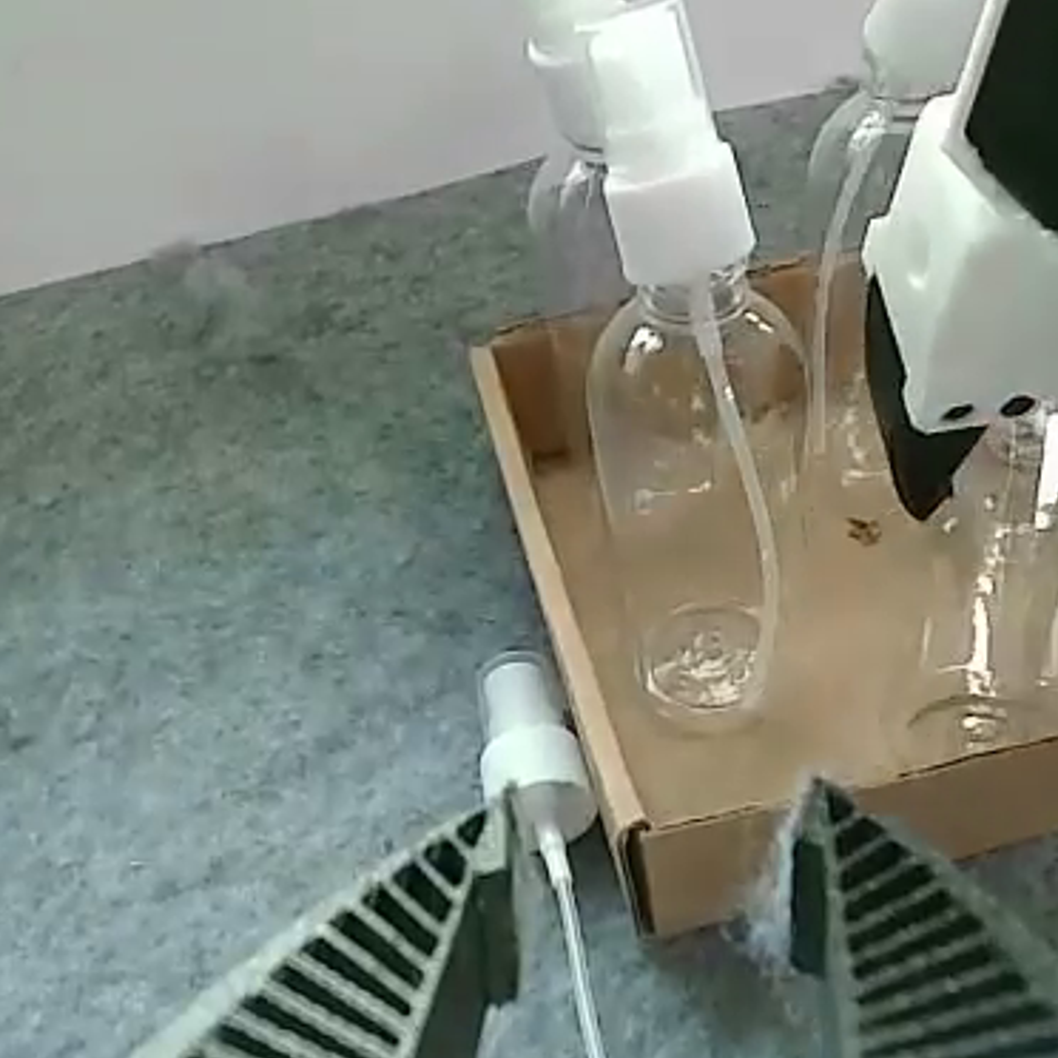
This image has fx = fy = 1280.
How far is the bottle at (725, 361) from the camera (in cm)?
23.2
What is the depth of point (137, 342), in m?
0.403
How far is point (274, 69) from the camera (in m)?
0.407
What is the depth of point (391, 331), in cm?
39.3
